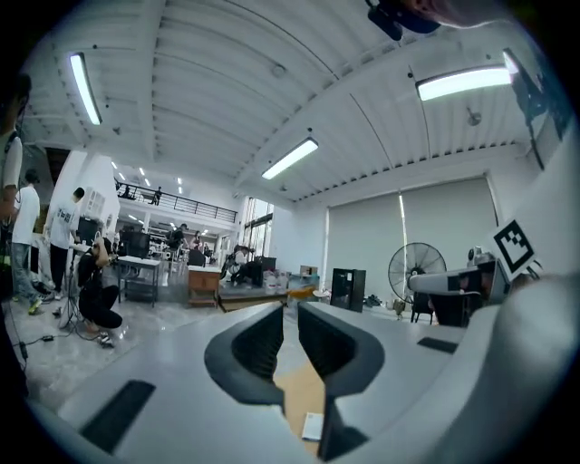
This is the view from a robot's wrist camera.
Q: Give me the direct distance from point <294, 190> to point <337, 145>.
a: 1.80 m b: 2.64 m
A: a: 1.80 m
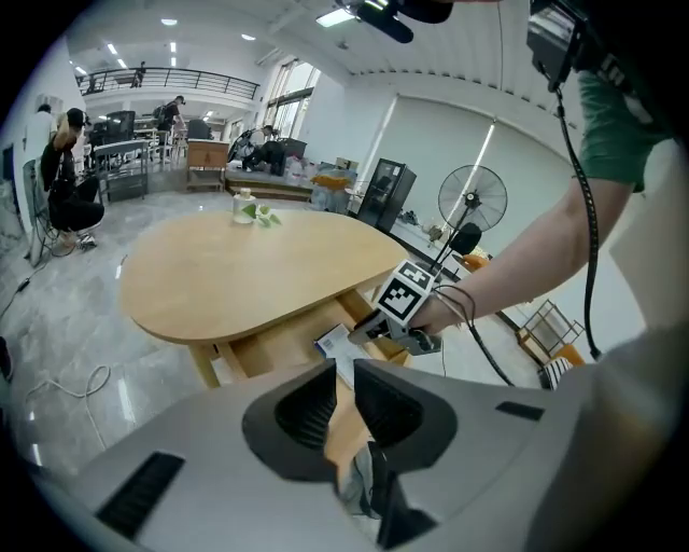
Q: Give me the direct distance from point <423, 183> to point <269, 152>.
a: 4.65 m b: 2.19 m c: 3.19 m
A: c: 3.19 m
